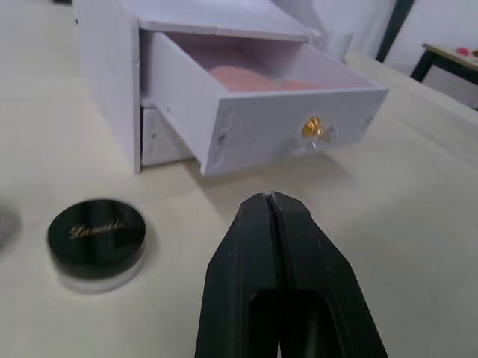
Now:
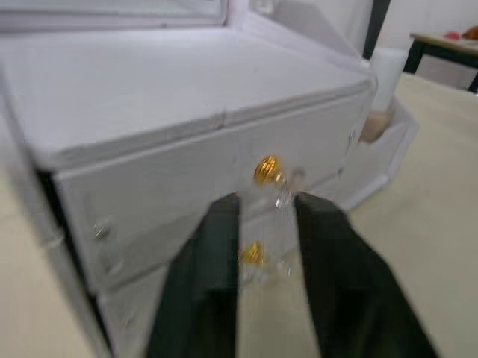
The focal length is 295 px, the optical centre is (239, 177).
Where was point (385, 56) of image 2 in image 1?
[336, 38]
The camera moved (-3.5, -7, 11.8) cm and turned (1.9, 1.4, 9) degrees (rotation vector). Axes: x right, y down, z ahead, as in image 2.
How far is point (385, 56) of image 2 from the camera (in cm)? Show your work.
Match in image 1: (336, 38)
Lens distortion: small
Without the rotation = (336, 38) rotated by (-1.9, -1.4, -9) degrees = (305, 38)
Shift in x = 305 - 385 = -80 px
Pixels from centre = 305 - 239 = 66 px
Depth = (focal length * move right - pixels from centre * move ahead) / shift = (295 * (-3.5) - 66 * 11.8) / (-80) = (-1032.5 - 778.8) / (-80) = -1811.3 / (-80) = 22.6 cm
